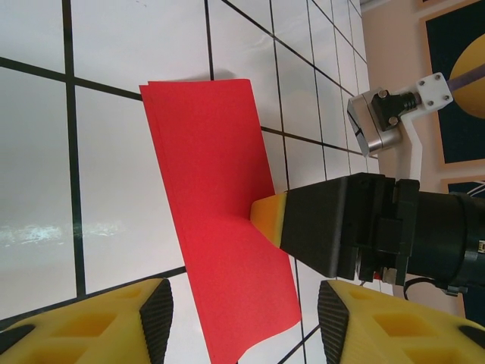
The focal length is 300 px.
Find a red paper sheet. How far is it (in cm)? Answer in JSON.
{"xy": [204, 124], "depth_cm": 20.2}
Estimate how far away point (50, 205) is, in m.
0.126
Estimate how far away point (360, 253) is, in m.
0.182
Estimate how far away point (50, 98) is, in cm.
13.0
